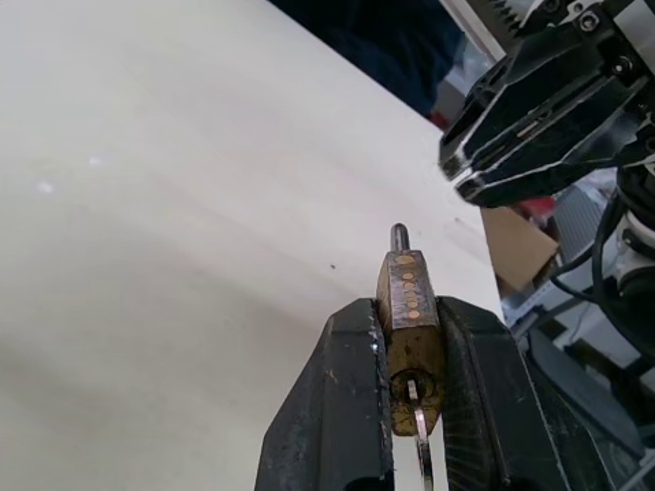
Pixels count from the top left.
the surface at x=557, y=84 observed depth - 12.7 centimeters
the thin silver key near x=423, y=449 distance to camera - 8.4 centimeters
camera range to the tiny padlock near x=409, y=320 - 8.9 centimeters
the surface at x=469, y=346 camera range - 7.5 centimeters
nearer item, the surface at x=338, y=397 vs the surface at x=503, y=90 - the surface at x=338, y=397
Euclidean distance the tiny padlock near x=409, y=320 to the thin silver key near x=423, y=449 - 2.1 centimeters
